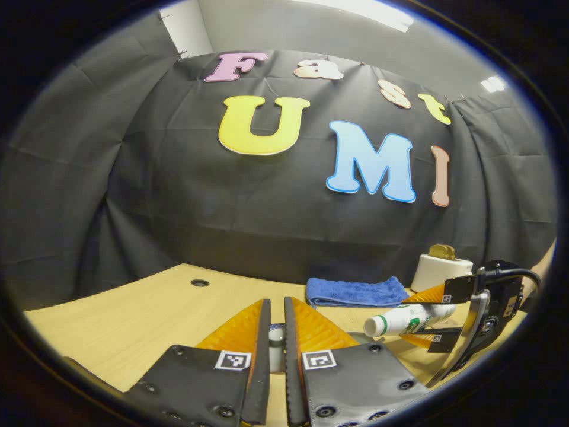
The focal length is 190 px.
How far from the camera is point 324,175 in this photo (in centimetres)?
63.9

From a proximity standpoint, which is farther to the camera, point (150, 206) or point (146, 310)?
point (150, 206)

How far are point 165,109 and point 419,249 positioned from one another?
4.213 feet

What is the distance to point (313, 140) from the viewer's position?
65.1 centimetres

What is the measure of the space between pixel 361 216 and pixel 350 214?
0.044m

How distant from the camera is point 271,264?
63.7 cm

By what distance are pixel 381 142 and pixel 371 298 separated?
2.167ft

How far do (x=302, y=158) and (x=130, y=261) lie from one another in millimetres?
829

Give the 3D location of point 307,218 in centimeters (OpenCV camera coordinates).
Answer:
(7.9, 1.9, 62.8)

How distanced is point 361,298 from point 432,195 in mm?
588

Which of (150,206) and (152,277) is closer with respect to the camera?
(152,277)

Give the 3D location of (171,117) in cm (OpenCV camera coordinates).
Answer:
(-47.7, -47.7, 61.0)

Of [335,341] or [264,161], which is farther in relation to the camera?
[264,161]

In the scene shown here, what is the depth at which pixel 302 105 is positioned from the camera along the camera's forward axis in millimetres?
665

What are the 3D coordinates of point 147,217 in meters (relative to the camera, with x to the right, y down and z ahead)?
(-0.531, 0.013, 0.594)

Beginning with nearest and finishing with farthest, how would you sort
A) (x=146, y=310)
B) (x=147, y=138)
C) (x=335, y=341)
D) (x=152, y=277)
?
1. (x=335, y=341)
2. (x=146, y=310)
3. (x=152, y=277)
4. (x=147, y=138)

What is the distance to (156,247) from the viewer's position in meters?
0.619

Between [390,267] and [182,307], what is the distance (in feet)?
2.323

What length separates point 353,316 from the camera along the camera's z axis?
1.330 feet

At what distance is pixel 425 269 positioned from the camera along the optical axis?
0.550 metres

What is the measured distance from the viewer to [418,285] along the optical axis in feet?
1.828

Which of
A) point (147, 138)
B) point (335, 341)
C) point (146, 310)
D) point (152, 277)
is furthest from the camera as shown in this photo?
point (147, 138)

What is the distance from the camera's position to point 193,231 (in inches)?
24.34
